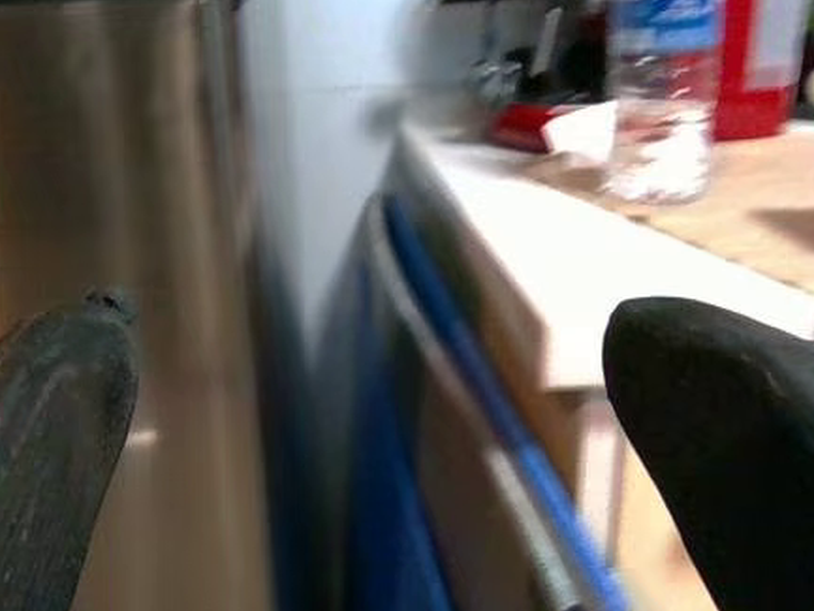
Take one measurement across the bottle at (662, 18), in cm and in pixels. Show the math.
True size ≈ 6.6 cm
Edge pixels: (611, 14), (723, 23)
Size in the image = √((723 − 611)² + (23 − 14)²) = 112 px
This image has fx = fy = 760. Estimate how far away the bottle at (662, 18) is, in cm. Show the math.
Depth = focal length × true size / size in the image = 760 × 6.6 / 112 = 44.8 cm
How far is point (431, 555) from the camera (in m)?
0.438
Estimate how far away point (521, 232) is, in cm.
46.5
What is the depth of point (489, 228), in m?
0.471
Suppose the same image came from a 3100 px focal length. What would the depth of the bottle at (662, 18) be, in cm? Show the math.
Depth = focal length × true size / size in the image = 3100 × 6.6 / 112 = 182.7 cm
